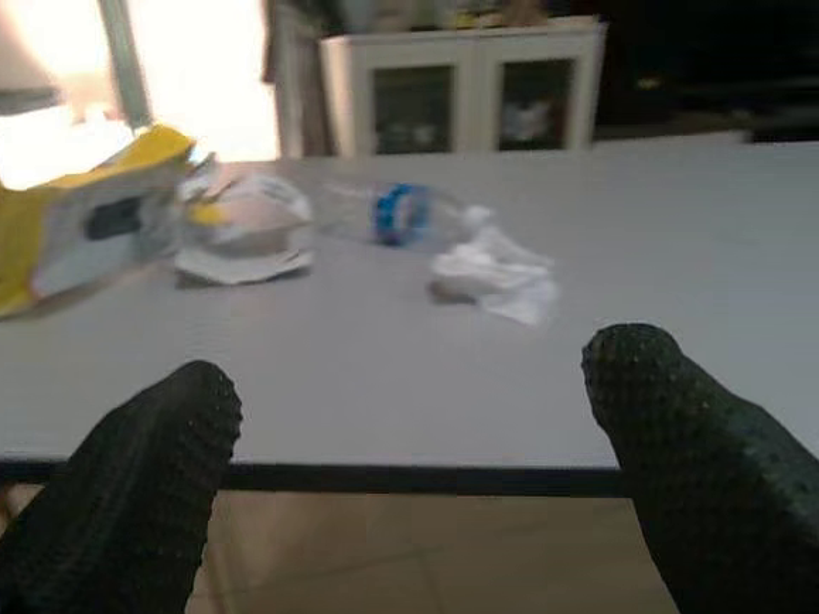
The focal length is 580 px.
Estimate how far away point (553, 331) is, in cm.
30.9
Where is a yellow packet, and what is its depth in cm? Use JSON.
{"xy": [77, 221], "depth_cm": 38.7}
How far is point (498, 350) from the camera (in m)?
0.296
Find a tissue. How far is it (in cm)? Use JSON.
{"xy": [497, 276], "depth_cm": 33.5}
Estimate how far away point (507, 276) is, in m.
0.334
